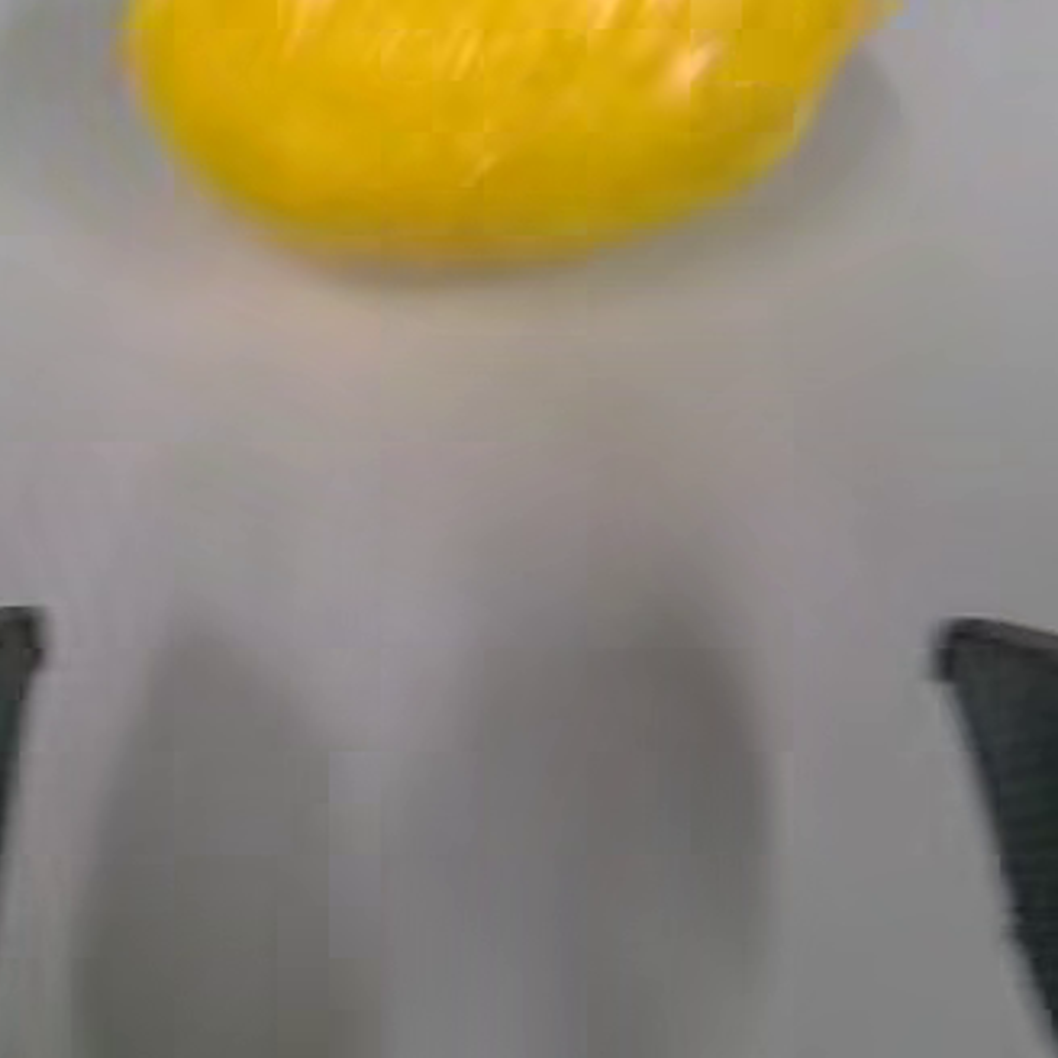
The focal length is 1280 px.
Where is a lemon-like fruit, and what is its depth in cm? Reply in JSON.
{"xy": [427, 40], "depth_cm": 11.1}
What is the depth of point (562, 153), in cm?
11.9
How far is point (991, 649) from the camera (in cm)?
9.2
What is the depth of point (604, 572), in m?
0.12
